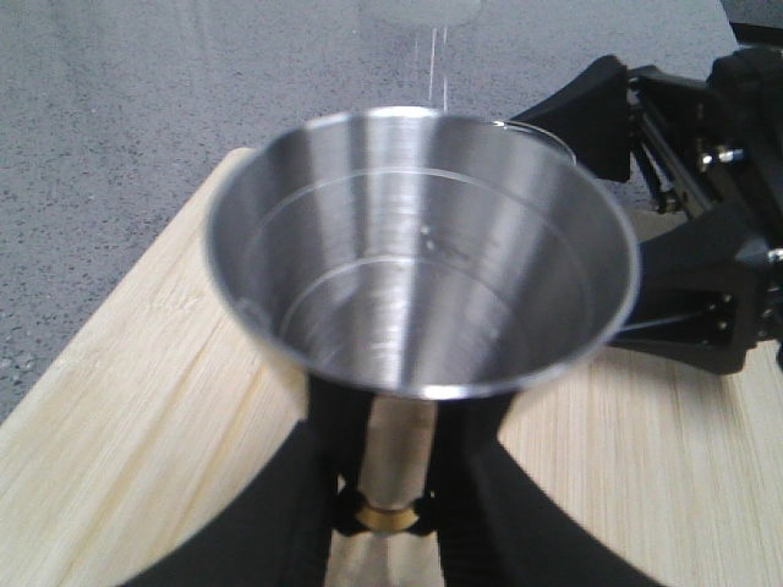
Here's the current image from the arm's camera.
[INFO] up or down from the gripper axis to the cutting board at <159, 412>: Down.
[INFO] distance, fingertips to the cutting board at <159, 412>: 11.5 cm.
